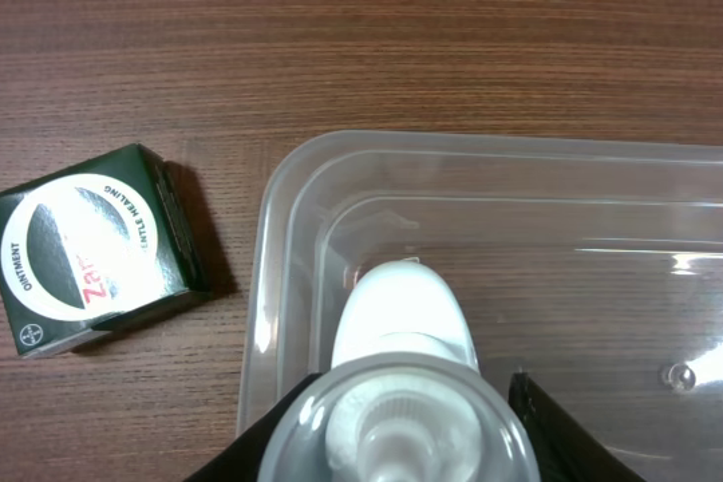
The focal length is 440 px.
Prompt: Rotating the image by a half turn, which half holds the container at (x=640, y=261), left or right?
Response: Left.

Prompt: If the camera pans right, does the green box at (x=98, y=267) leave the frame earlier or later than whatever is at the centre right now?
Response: Earlier.

